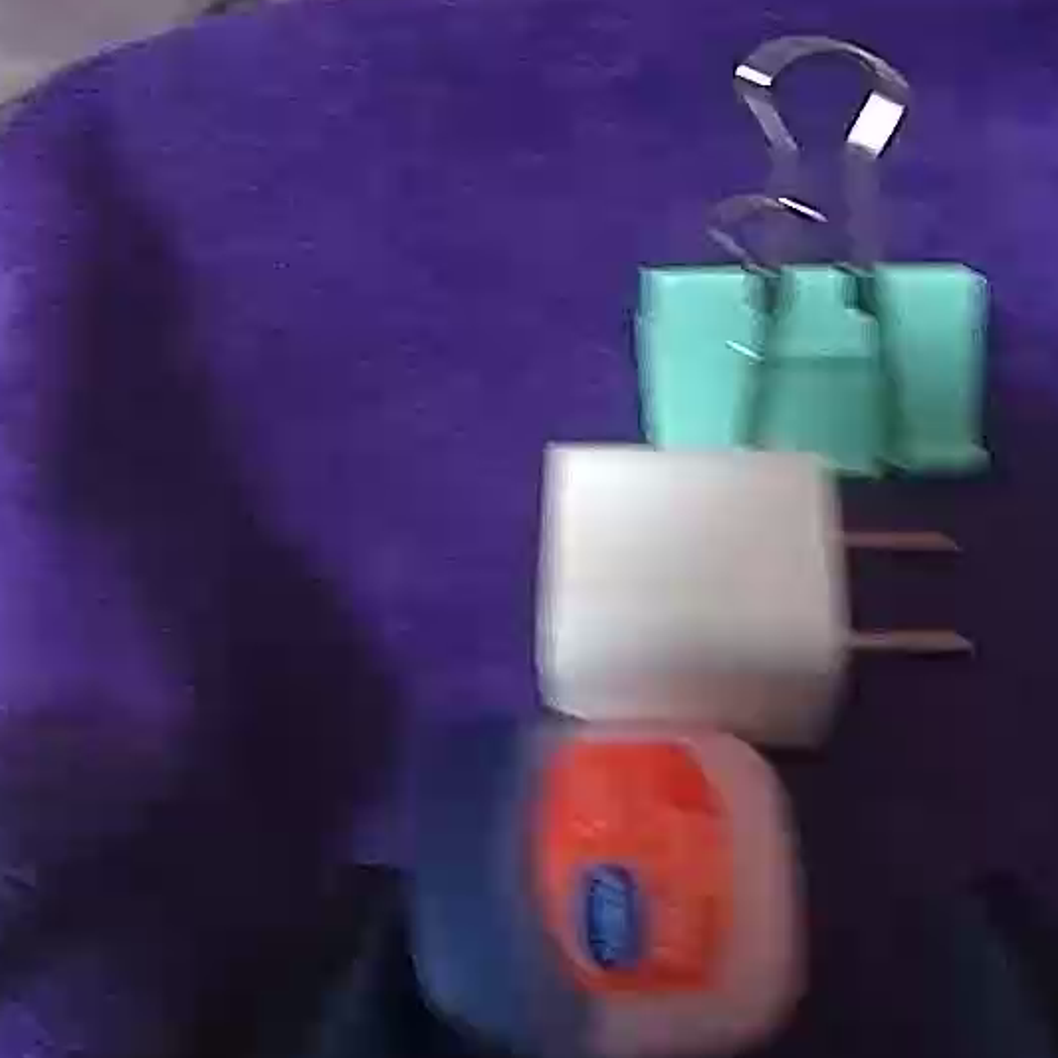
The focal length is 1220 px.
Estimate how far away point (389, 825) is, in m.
0.126
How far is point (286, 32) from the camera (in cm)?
15.2
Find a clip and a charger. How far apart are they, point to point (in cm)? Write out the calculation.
Clip: at (813, 367), depth ≈ 14.6 cm
Charger: at (690, 619), depth ≈ 11.5 cm
Offset across the image ≈ 3.3 cm
Depth offset = 14.6 - 11.5 = 3.1 cm
Distance = sqrt(offset across the image^2 + depth offset^2) = sqrt(3.3^2 + 3.1^2) = 4.5 cm
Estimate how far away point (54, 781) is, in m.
0.091
